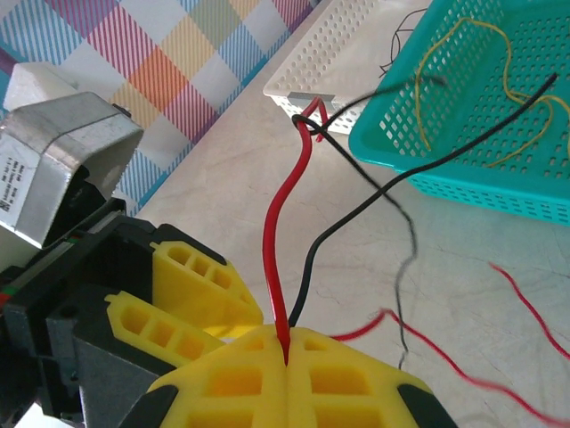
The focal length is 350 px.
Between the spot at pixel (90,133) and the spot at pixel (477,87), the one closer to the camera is the spot at pixel (90,133).
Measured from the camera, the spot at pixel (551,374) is 24.7 cm away.
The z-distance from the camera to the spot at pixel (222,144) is 66.1 cm.
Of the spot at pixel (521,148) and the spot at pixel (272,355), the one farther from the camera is the spot at pixel (521,148).
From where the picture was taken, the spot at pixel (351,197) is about 42.7 cm away.
